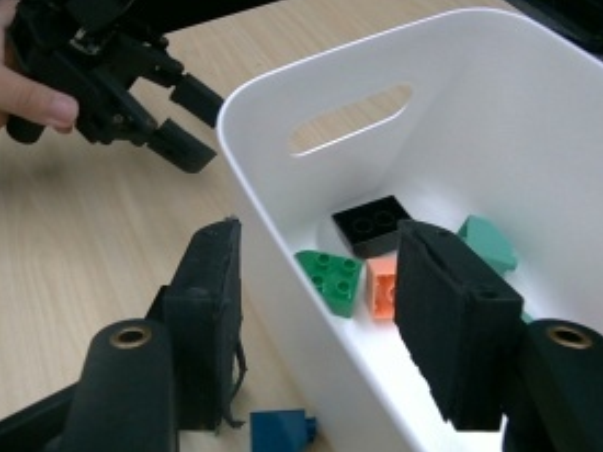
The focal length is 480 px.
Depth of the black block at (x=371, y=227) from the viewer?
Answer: 31.8 cm
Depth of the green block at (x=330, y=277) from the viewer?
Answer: 30.0 cm
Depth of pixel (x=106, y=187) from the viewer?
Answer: 35.9 cm
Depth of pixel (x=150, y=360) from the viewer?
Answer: 6.2 cm
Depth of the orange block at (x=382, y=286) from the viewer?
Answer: 29.1 cm
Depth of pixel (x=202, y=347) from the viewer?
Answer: 7.3 cm
